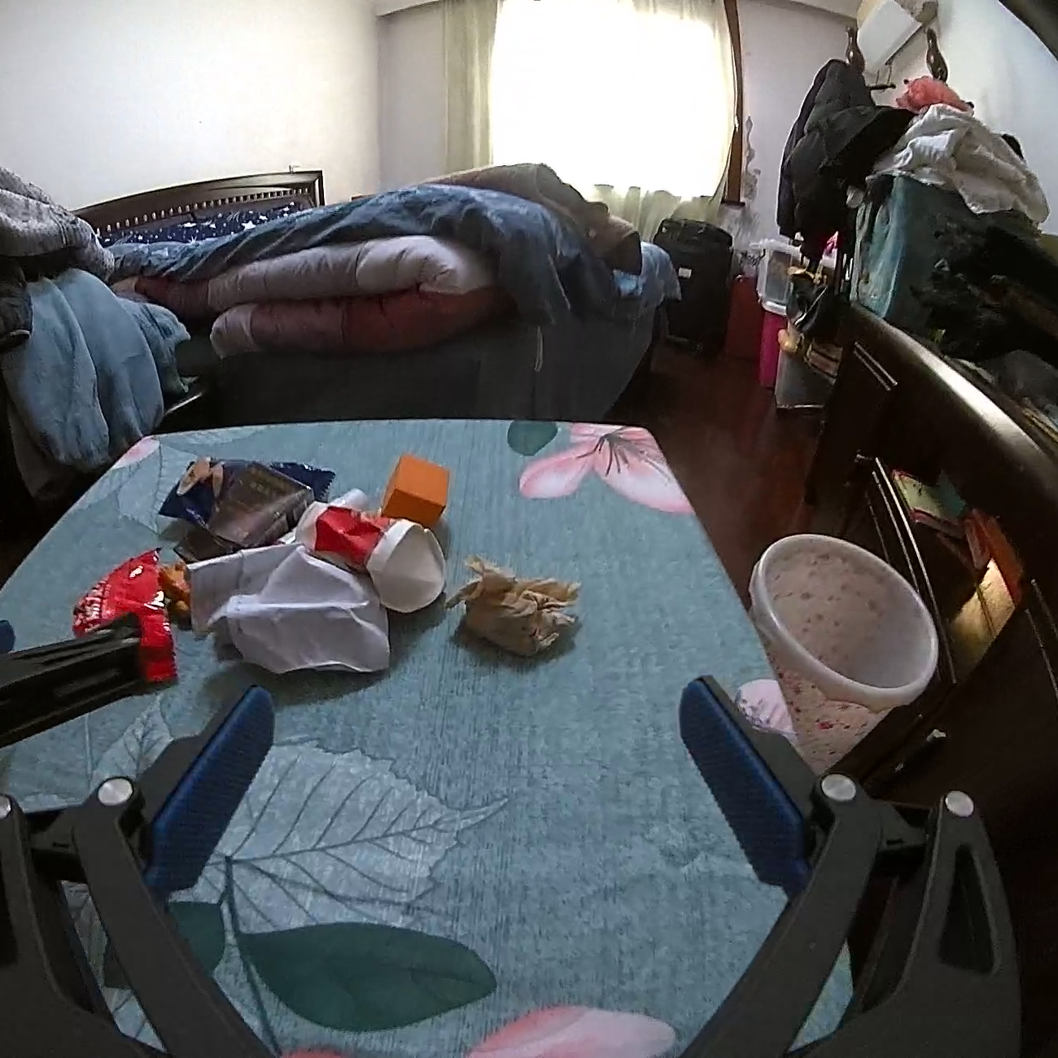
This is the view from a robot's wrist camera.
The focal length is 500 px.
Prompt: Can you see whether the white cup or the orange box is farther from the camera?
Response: orange box

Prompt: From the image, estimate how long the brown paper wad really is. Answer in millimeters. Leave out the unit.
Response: 64

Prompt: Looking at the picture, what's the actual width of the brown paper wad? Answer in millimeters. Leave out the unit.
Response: 40

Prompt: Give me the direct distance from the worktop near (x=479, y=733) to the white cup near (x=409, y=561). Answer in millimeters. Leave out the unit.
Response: 94

